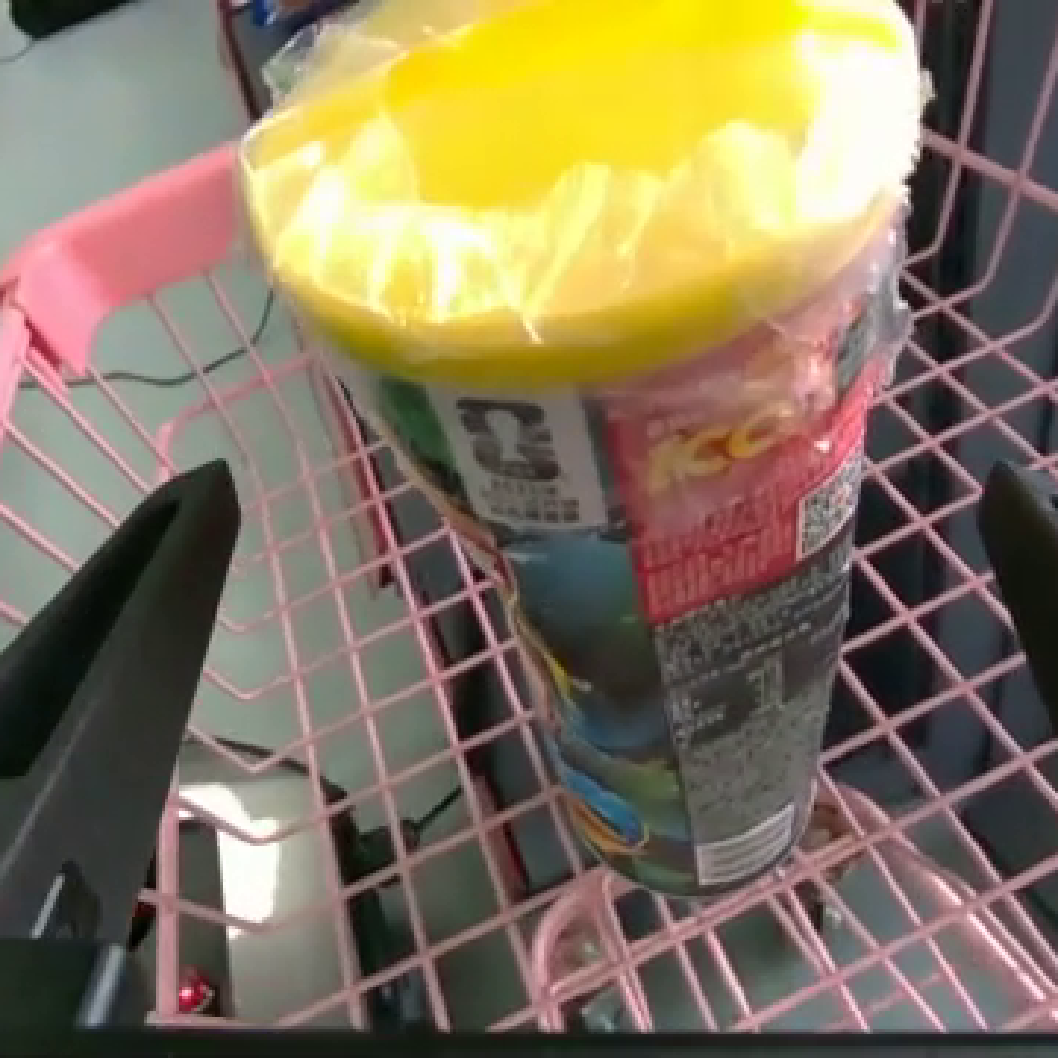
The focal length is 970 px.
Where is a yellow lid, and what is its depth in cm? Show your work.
Position in the image: (568, 180)
Edge pixels: (245, 193), (900, 193)
Size in pixels = 900 - 245 = 655 px
Actual size ≈ 6.5 cm
Distance from the camera = focal length * actual size / size in pixels = 970 * 6.5 / 655 = 9.6 cm
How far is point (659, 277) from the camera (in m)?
0.084
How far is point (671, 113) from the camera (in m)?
0.090
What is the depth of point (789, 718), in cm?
17.2
